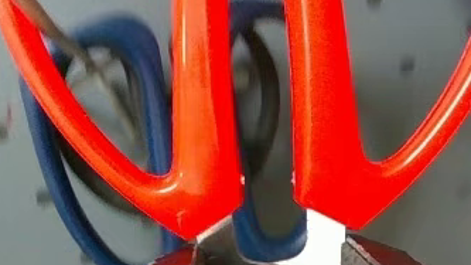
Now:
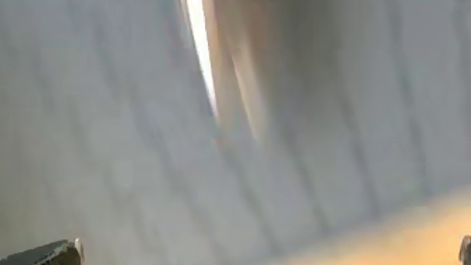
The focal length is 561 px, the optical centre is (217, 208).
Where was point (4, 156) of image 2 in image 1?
out of view
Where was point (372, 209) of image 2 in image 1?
out of view
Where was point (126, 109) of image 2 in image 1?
out of view
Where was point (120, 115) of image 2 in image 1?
out of view
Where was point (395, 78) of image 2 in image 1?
out of view
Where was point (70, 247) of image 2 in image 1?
on the gripper
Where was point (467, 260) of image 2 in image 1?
on the gripper
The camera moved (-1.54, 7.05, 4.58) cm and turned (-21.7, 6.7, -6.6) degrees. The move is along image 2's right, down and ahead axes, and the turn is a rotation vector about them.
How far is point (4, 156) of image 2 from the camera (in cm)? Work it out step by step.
Match in image 1: out of view, so can't triangulate
Estimated depth ≈ 22.6 cm
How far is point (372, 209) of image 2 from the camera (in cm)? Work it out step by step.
Match in image 1: out of view, so can't triangulate
Estimated depth ≈ 26.9 cm
